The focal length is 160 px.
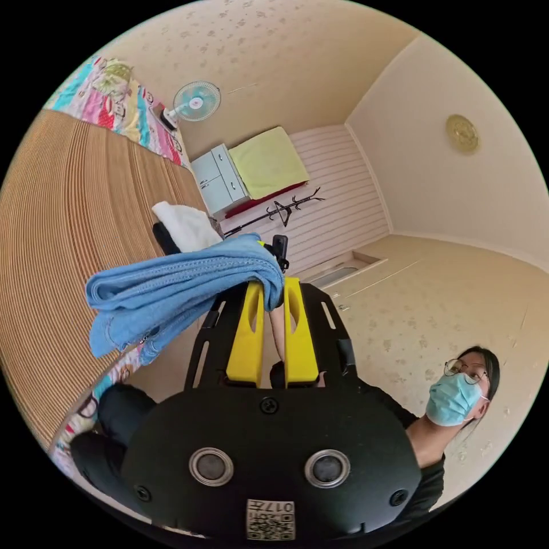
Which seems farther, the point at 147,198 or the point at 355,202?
the point at 355,202

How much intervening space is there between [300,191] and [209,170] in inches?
56.60

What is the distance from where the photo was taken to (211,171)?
5.726 feet

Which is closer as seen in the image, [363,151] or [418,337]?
[418,337]

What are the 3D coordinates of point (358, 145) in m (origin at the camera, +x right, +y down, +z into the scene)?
(1.462, -2.475, 2.109)

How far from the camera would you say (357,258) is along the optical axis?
8.374 feet

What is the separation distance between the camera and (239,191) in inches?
73.32

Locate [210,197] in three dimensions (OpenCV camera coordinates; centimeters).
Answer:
(-90.6, -109.3, 184.0)

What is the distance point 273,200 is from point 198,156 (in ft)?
4.300

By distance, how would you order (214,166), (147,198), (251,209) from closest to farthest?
(147,198)
(214,166)
(251,209)

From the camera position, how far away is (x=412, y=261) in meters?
1.422

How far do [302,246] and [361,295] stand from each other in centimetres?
154.3

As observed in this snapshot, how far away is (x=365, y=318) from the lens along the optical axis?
3.598 feet

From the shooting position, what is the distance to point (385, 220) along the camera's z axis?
2.576 metres

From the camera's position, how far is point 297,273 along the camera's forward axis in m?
2.819

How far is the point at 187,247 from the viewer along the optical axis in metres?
0.569

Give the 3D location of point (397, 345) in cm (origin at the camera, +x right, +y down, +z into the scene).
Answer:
(70.1, 38.4, 75.3)

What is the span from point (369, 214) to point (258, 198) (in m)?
2.023

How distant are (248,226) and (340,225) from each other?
5.176 ft

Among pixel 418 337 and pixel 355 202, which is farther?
pixel 355 202

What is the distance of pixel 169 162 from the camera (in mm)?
663

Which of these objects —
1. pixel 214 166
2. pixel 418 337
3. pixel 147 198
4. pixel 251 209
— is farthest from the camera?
pixel 251 209

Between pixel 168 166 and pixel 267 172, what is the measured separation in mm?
1610
